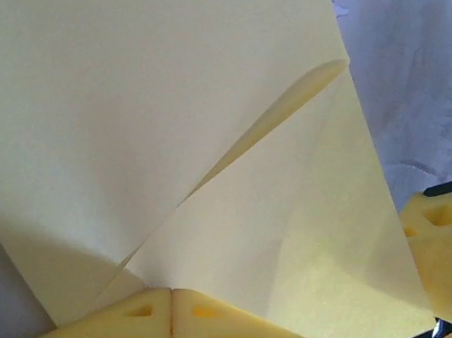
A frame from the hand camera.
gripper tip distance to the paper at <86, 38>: 59 millimetres
